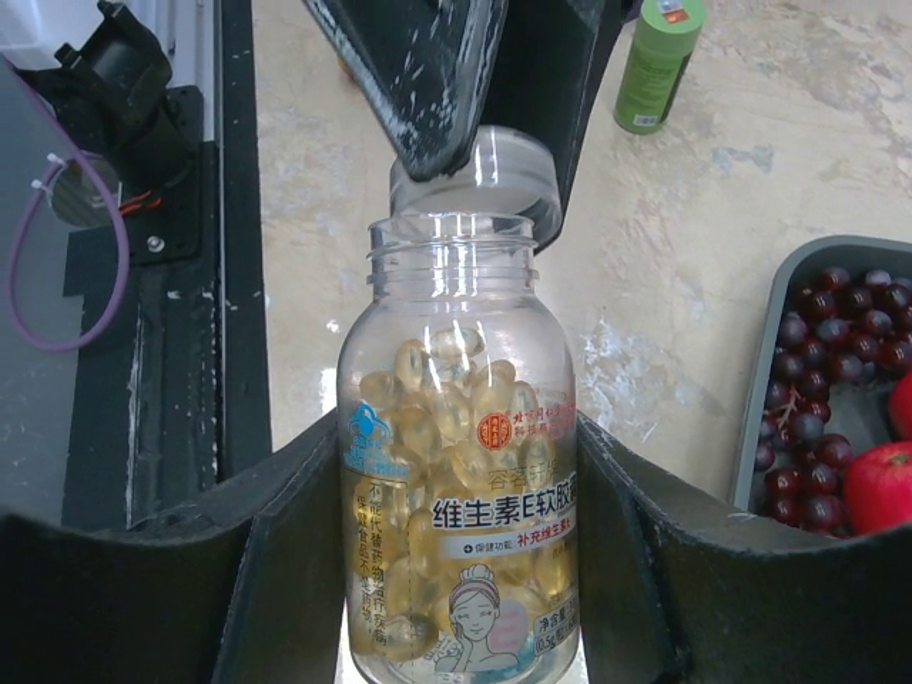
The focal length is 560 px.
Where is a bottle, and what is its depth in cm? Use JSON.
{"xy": [458, 392], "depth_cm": 9.9}
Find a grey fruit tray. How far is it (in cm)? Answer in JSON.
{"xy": [859, 406], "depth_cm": 40.8}
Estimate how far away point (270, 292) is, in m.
0.470
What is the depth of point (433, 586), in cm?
9.8
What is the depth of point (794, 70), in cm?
54.1
